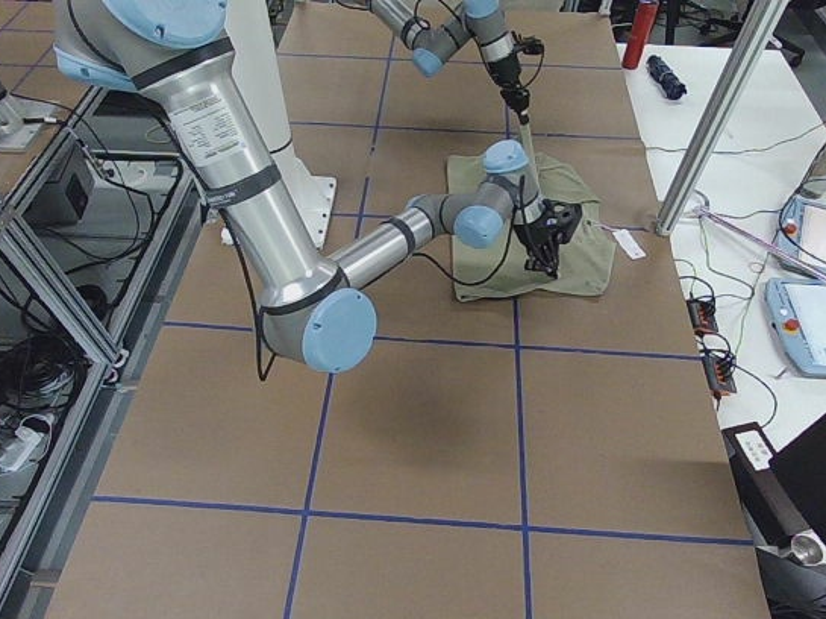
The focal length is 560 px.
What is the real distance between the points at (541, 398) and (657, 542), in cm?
33.8
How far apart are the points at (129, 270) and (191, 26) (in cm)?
201.2
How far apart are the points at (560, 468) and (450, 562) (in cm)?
27.7
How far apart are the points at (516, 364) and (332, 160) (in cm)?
84.6
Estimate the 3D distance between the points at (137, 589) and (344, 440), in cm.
43.2
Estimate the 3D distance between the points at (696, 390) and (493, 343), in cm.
43.3
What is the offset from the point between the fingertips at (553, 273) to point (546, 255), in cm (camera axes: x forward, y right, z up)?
-7.2, -3.4, 2.7
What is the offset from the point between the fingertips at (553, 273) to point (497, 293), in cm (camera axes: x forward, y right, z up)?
7.0, -11.3, -3.6
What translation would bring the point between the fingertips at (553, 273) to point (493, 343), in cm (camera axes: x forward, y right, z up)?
0.9, -13.2, -15.3
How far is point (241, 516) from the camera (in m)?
1.016
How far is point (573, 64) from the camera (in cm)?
194.2
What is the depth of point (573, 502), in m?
1.032
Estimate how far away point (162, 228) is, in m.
2.482
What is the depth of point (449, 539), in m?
0.993
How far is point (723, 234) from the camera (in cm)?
159.2
